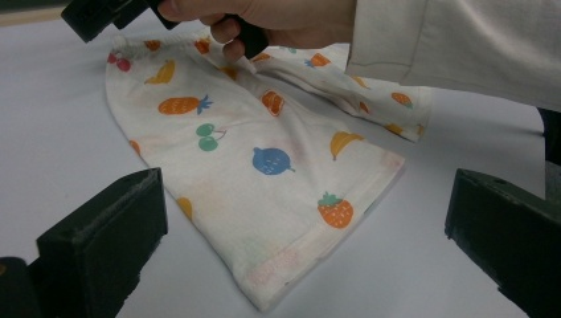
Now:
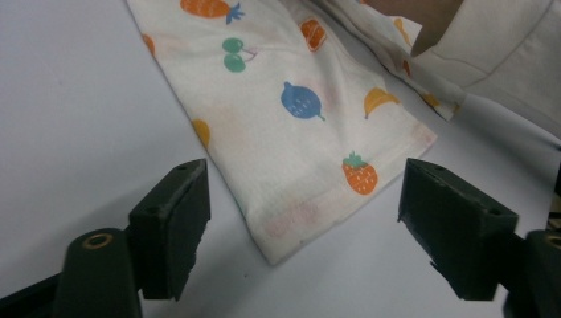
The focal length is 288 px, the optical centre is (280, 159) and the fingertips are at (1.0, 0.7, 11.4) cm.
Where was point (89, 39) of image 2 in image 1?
[87, 155]
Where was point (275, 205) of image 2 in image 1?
[258, 255]
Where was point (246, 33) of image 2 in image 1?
[216, 117]
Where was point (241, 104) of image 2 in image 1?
[217, 175]
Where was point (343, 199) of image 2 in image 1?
[322, 236]
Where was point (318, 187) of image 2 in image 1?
[297, 231]
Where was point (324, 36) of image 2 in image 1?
[282, 101]
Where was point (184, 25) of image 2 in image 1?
[163, 125]
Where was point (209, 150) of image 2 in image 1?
[193, 221]
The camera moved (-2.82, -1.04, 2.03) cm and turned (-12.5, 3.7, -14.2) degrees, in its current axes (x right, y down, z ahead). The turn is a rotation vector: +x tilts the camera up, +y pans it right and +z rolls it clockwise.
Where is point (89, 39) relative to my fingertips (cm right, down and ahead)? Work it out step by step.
Match in image 1: (87, 155)
Lens distortion: small
With the camera's turn undone = (87, 155) rotated by (12.5, -3.7, 14.2) degrees = (65, 35)
Disparity in x = 65 - 89 = -24 px
Pixels from centre = 65 - 280 = -215 px
Depth = (focal length · move right - pixels from centre · move ahead) / disparity = (288 · (-2.82) - (-215) · 2.03) / (-24) = (-812.16 - (-436.45)) / (-24) = -375.71 / (-24) = 15.7 cm
Right of the camera ≈ -10.6 cm
Down from the camera ≈ -6.6 cm
Offset = (right, down, depth) - fingertips = (-10.6, -6.6, 15.7) - (1.0, 0.7, 11.4) = (-11.6, -7.3, 4.3) cm
If I closed now, would that point be between the fingertips? no
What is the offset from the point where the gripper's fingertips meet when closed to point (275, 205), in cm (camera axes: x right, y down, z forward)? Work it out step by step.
Match in image 1: (258, 255)
Lens distortion: small
With the camera's turn undone = (258, 255) rotated by (12.5, -3.7, 14.2) degrees = (226, 180)
Disparity in x = 226 - 275 = -49 px
Pixels from centre = 226 - 280 = -54 px
Depth = (focal length · move right - pixels from centre · move ahead) / disparity = (288 · (-2.82) - (-54) · 2.03) / (-49) = (-812.16 - (-109.62)) / (-49) = -702.54 / (-49) = 14.3 cm
Right of the camera = (x - centre x) · depth / focal length = (275 - 280) · 14.3 / 288 = -0.2 cm
Down from the camera = (y - centre y) · depth / focal length = (205 - 159) · 14.3 / 288 = 2.3 cm
Offset = (right, down, depth) - fingertips = (-0.2, 2.3, 14.3) - (1.0, 0.7, 11.4) = (-1.2, 1.6, 2.9) cm
If I closed now, would that point be between the fingertips? no
